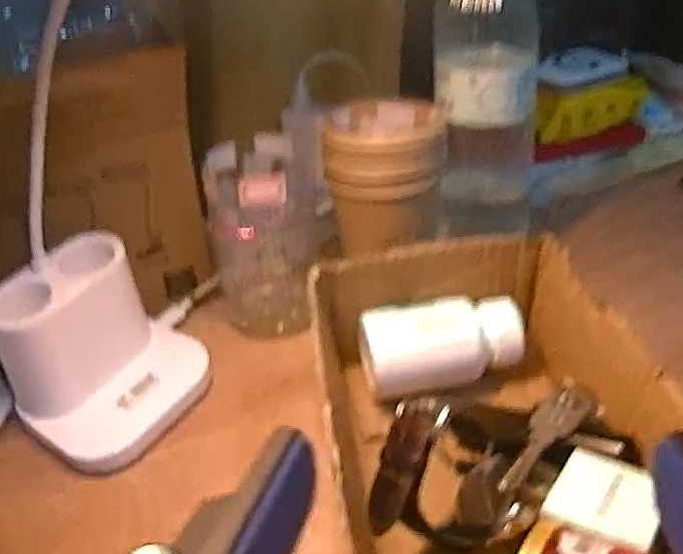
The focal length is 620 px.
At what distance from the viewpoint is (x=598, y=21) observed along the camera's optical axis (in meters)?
0.784

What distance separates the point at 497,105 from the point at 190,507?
0.268 metres

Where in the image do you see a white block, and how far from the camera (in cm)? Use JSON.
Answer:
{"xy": [604, 498], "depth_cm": 19.5}

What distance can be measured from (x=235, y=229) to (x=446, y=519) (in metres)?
0.181

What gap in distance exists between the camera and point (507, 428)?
9.68 inches

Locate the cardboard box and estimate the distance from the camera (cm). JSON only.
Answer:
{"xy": [563, 282], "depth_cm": 28.8}

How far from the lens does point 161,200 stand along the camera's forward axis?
363 mm

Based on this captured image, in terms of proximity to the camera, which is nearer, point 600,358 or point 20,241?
point 600,358

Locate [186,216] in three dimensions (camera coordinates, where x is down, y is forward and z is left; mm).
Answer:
(-37, 375, 97)

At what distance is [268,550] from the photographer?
89mm

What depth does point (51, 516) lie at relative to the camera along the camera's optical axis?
0.865 feet

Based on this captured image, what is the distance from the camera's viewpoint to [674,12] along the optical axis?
920 millimetres

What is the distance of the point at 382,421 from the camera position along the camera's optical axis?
0.974ft

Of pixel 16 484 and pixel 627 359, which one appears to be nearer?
pixel 627 359

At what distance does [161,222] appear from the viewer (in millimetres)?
369

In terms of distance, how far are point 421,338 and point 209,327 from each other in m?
0.153

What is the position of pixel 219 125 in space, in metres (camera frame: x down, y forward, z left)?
(-0.121, 0.483, 0.101)

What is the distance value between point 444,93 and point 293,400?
0.193m

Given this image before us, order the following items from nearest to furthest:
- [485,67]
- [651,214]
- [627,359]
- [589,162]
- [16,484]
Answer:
[627,359], [16,484], [485,67], [651,214], [589,162]
